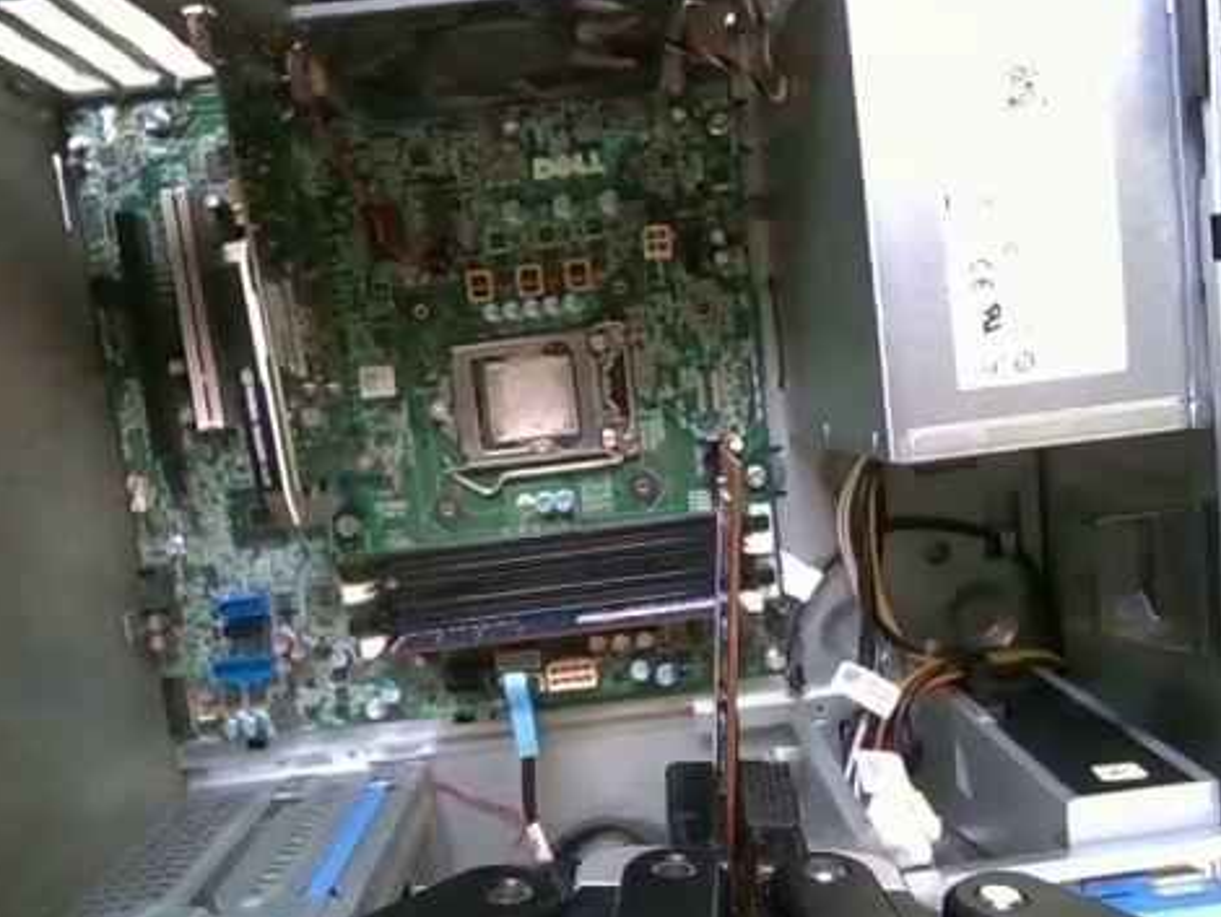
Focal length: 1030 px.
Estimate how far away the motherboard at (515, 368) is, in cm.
39.0
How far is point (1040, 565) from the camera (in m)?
0.413
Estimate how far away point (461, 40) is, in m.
0.269
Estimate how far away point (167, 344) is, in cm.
37.9
